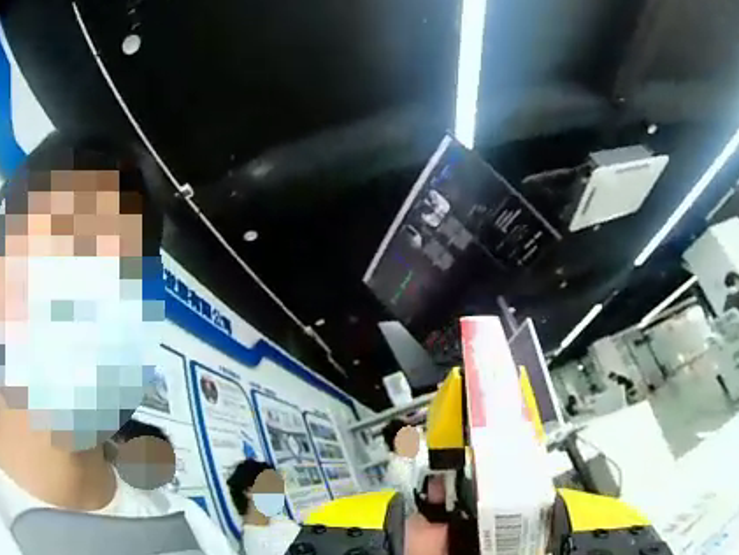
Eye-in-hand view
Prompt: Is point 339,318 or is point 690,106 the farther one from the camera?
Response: Point 339,318.

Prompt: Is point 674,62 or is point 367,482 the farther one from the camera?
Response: Point 367,482.

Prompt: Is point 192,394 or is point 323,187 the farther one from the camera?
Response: Point 323,187.

